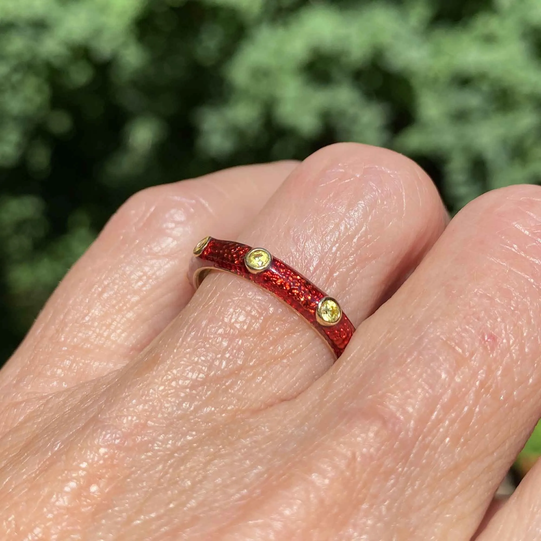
the ring at x=276, y=285 actual length - 19 mm
the ring at x=276, y=285 depth - 100 mm
